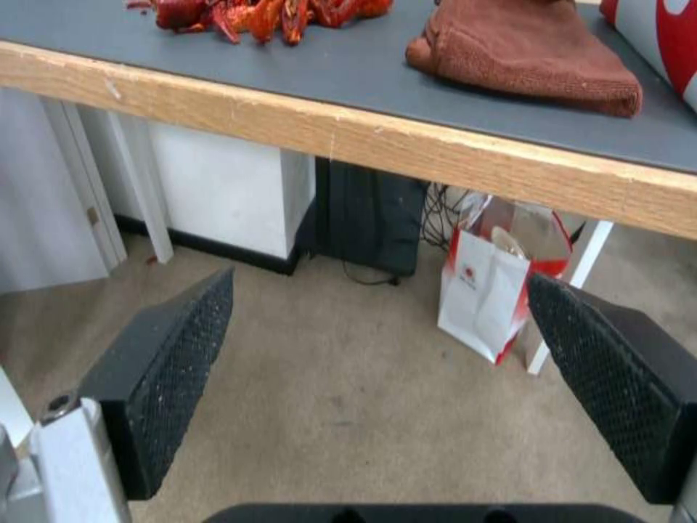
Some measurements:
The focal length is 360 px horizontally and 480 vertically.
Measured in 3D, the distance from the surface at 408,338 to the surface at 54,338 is 1.058 m.
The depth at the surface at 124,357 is 0.078 m.
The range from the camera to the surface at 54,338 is 1.036 m.
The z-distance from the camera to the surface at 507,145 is 0.193 m.
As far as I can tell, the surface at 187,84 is 0.224 m from the camera.
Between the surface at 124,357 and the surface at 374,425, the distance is 0.901 m.
